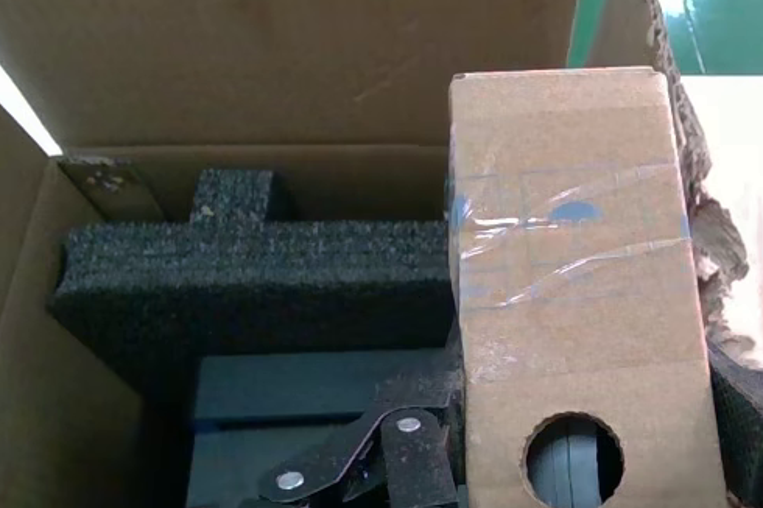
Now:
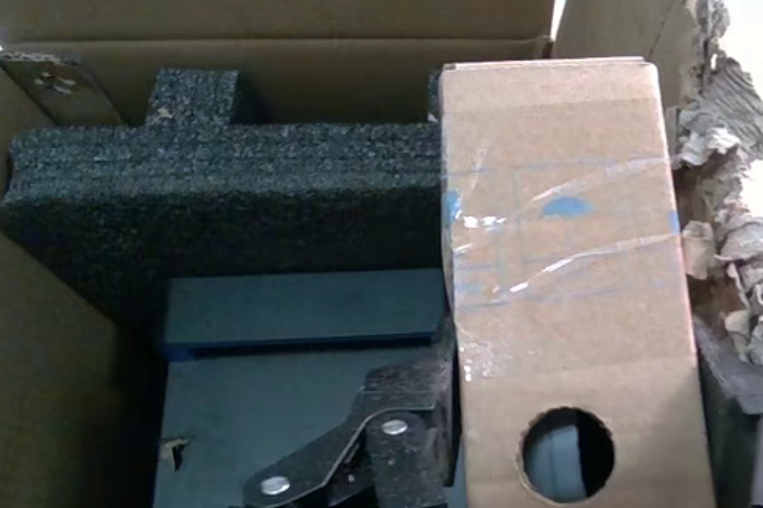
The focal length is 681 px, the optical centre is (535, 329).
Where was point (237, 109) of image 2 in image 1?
[272, 208]
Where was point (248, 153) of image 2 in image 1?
[282, 248]
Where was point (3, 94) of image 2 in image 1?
[63, 194]
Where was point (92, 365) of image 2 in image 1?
[122, 437]
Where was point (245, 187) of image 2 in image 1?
[279, 279]
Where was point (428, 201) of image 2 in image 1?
[444, 291]
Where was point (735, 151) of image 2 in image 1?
[721, 276]
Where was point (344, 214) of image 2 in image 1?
[367, 301]
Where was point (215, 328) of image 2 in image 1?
[241, 403]
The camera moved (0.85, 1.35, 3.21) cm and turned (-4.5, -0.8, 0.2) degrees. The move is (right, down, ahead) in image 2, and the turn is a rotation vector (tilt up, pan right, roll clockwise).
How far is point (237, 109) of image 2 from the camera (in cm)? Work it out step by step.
In image 1: (272, 208)
Lens distortion: small
With the camera's turn undone = (272, 208) rotated by (4.5, 0.8, -0.2) degrees = (278, 154)
Parallax in y = 154 - 109 = 45 px
Pixels from centre = 154 - 329 = -175 px
Depth = (focal length × move down - pixels from centre × move ahead) / parallax = (681 × 1.35 - (-175) × 3.21) / 45 = (919.35 - (-561.75)) / 45 = 1481.1 / 45 = 32.9 cm
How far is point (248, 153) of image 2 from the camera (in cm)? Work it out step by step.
In image 1: (282, 248)
Lens distortion: small
With the camera's turn undone = (282, 248) rotated by (4.5, 0.8, -0.2) degrees = (289, 195)
Parallax in y = 195 - 153 = 42 px
Pixels from centre = 195 - 329 = -134 px
Depth = (focal length × move down - pixels from centre × move ahead) / parallax = (681 × 1.35 - (-134) × 3.21) / 42 = (919.35 - (-430.14)) / 42 = 1349.49 / 42 = 32.1 cm
